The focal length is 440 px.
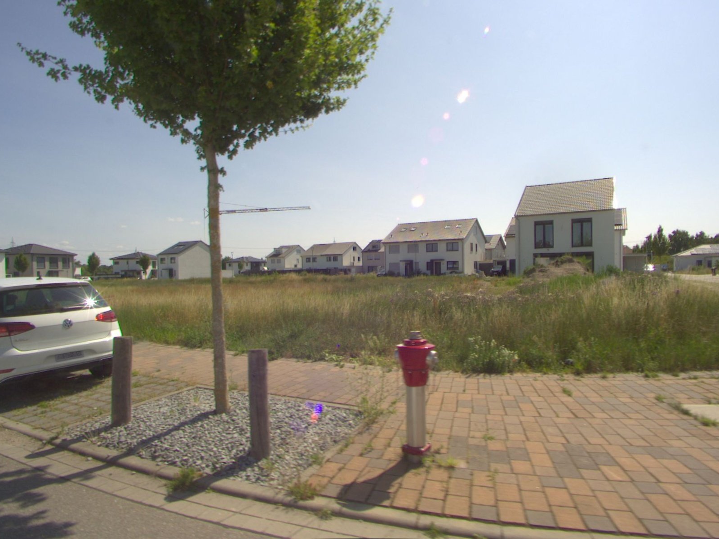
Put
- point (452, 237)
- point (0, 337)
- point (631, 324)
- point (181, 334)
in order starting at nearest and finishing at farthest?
point (0, 337) → point (631, 324) → point (181, 334) → point (452, 237)

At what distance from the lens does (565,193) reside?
42.0 m

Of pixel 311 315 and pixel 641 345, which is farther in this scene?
pixel 311 315

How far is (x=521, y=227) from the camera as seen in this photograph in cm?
4060

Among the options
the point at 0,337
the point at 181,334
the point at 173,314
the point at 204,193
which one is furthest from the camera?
the point at 173,314

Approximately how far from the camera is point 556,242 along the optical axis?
39124 millimetres

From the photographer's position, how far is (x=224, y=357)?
7542mm

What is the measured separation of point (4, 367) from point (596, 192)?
146 feet

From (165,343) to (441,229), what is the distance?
6728 centimetres

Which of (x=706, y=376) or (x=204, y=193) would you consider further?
(x=706, y=376)

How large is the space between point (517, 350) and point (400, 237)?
68.7 m

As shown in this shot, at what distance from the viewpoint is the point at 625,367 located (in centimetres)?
607

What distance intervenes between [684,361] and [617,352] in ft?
2.71

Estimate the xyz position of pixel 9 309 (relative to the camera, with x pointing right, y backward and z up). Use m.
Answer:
(-4.12, -5.23, -0.45)

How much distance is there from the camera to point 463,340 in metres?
7.77

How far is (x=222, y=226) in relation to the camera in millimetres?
4382

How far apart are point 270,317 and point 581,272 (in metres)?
26.5

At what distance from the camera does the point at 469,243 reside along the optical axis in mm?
70831

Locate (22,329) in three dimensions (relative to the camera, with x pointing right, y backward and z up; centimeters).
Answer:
(-400, -526, -69)

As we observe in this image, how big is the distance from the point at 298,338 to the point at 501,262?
69.2 meters

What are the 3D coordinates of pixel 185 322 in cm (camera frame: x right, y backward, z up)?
(-395, -1005, -116)

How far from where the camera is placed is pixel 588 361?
6012 mm

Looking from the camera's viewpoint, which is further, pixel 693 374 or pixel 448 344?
pixel 448 344
